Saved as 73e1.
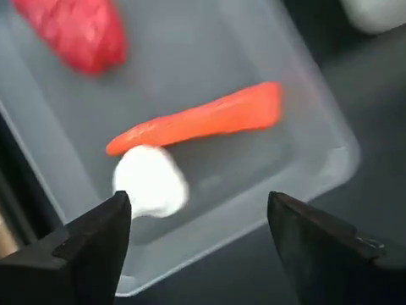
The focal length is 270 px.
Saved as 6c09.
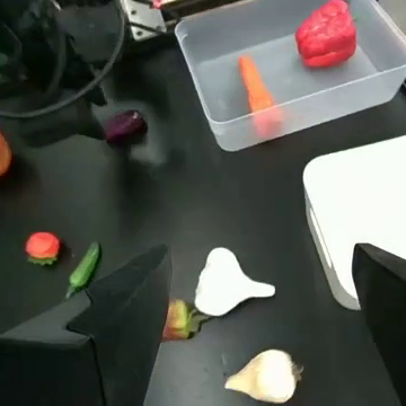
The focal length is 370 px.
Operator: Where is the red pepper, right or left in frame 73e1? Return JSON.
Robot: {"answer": "left"}
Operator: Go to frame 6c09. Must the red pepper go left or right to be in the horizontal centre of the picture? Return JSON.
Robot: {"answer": "left"}
